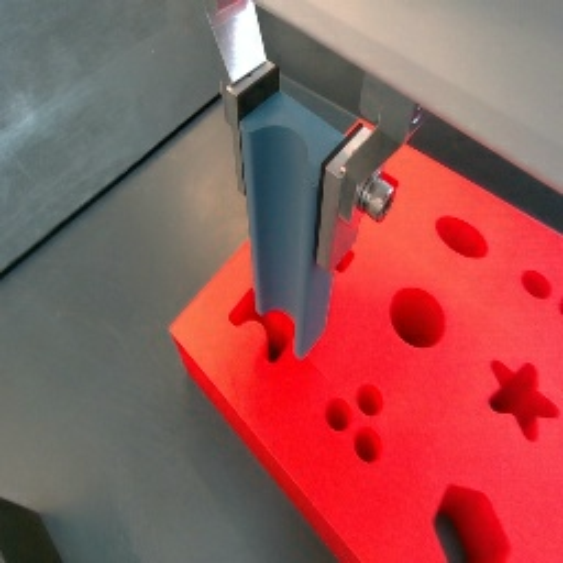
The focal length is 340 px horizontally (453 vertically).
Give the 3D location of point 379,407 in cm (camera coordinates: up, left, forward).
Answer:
(-5.6, -6.1, 20.2)

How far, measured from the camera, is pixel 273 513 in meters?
0.22

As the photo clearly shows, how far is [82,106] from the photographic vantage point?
353 mm

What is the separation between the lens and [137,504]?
8.85 inches

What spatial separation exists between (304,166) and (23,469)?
254mm

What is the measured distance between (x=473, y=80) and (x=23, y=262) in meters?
0.38

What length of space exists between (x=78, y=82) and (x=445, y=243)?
37.3 centimetres

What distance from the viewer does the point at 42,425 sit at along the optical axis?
0.25 m

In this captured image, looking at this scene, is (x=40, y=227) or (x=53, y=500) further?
(x=40, y=227)

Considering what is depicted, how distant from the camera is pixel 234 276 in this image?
0.797 ft

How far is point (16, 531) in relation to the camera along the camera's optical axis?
0.19 meters

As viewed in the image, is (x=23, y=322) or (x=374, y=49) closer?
(x=374, y=49)

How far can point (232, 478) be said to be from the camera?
9.04 inches

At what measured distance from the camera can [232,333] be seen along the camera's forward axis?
223mm

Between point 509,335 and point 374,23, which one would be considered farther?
point 509,335

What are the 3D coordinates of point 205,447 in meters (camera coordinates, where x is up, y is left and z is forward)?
(-0.087, 0.049, 0.239)

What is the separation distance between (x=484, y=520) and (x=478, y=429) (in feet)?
0.11

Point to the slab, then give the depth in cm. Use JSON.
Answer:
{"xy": [282, 221], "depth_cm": 15.2}
